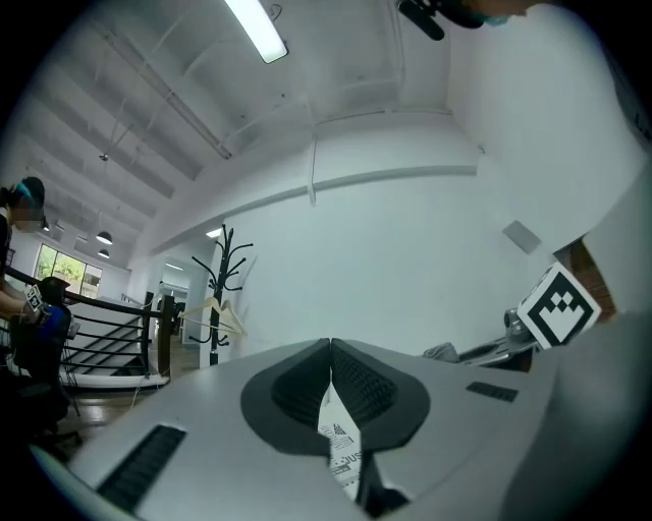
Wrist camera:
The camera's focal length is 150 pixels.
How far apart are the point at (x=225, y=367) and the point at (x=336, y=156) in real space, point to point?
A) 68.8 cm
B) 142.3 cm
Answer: B
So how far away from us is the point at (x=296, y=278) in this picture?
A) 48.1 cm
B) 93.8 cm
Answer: B
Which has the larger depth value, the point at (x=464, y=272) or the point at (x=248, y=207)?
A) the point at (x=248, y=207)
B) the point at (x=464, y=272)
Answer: A
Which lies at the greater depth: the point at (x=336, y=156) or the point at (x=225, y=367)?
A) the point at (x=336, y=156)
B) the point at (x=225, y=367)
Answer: A
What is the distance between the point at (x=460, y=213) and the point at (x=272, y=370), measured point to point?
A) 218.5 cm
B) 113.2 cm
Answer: B
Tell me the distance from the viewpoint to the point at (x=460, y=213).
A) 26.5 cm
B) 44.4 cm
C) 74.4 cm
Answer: C
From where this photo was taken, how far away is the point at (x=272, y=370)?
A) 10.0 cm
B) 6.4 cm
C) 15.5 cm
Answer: B
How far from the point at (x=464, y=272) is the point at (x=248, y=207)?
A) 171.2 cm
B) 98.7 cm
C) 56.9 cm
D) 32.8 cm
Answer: A
